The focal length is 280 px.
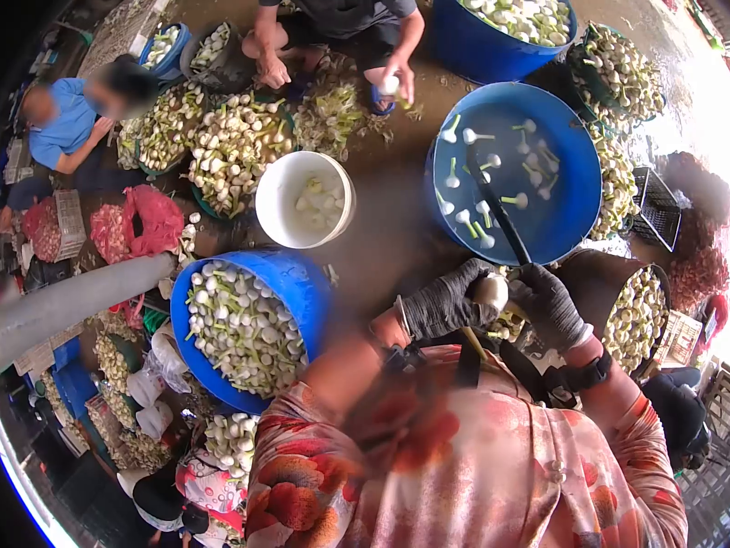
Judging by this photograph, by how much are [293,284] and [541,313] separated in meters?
0.777

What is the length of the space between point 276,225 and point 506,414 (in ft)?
2.769

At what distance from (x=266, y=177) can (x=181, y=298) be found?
55.4 cm

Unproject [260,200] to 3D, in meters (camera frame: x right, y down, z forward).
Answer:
(-0.336, -0.233, 0.833)

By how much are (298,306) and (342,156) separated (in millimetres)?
692

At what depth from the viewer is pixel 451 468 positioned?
0.165 metres

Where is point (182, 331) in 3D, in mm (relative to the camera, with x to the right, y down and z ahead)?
(-743, 225, 940)

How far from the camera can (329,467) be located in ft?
0.658

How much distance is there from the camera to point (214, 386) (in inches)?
37.28

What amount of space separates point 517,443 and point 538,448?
21mm

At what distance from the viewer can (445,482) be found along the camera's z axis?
0.155m

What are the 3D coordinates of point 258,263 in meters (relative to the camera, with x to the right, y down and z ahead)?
(-0.345, -0.034, 0.862)

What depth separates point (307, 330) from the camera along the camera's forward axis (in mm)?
860

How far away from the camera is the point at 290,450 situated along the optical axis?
0.747 ft

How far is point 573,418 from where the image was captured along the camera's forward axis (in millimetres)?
205

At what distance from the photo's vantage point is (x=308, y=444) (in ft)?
0.782

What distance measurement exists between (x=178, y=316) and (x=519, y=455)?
112.6cm

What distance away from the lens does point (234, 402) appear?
3.189ft
